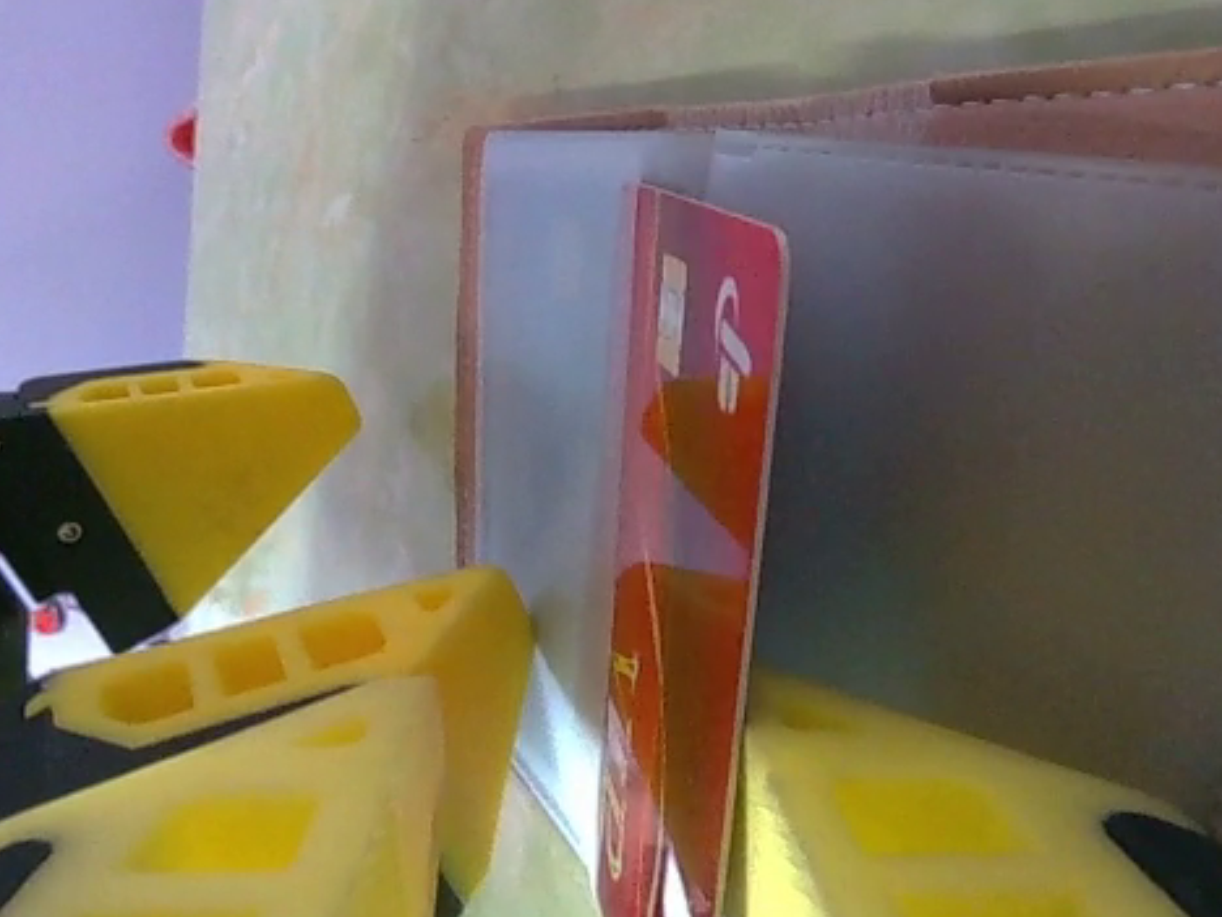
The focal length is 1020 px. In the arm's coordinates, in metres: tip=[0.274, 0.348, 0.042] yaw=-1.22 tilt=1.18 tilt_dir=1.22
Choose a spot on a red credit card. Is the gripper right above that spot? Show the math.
Red credit card: at (708, 293)
Where the gripper would land: (650, 710)
Error right in the picture ~ 0.016 m
Error up in the picture ~ 0.037 m
Picture right, in the arm's axes = (cos(yaw), sin(yaw)) = (cos(-1.22), sin(-1.22)) = (0.344, -0.939)
Picture up, in the arm's axes = (-sin(yaw), cos(yaw)) = (0.939, 0.344)
Move = error right * picture right + error up * picture up = 0.016 * (0.344, -0.939) + 0.037 * (0.939, 0.344) = (0.040, -0.002) m
New position = tip + move = (0.274, 0.348) + (0.040, -0.002) = (0.314, 0.346) m
Length of the move = sqrt(0.040**2 + (-0.002)**2) = 0.040 m
Lined up (within 0.02 m)? 0.040 >= 0.02, so no
